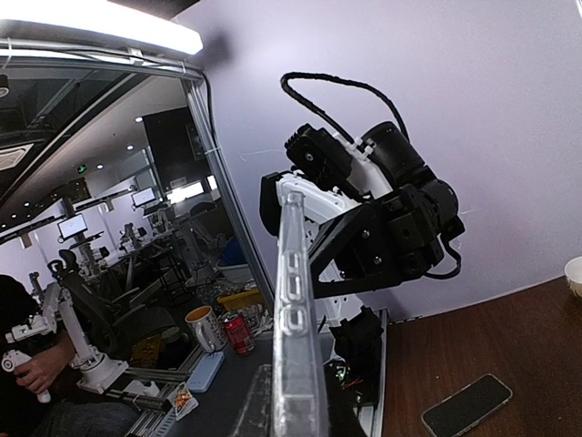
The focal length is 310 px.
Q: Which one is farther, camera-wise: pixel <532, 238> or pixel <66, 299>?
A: Pixel <66, 299>.
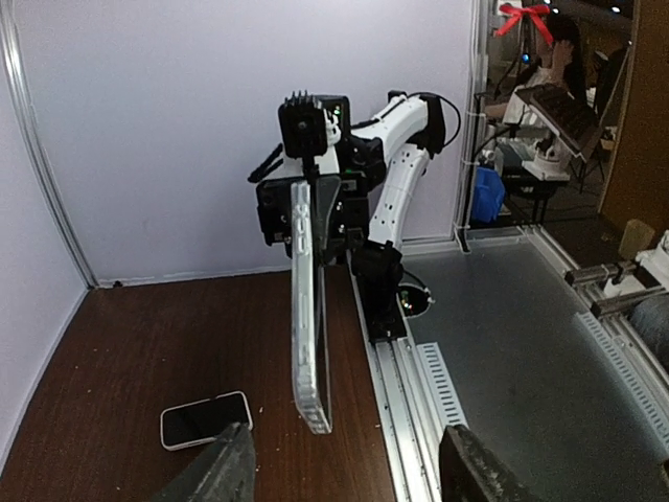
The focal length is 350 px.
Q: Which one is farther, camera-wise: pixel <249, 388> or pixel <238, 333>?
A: Pixel <238, 333>.
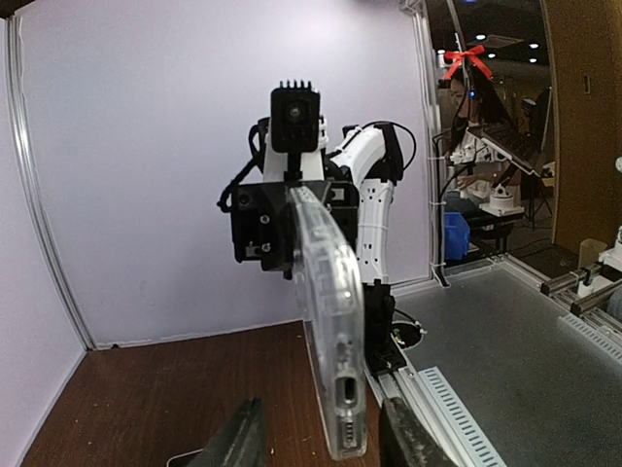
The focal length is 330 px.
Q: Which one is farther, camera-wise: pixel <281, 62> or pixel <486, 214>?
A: Pixel <486, 214>.
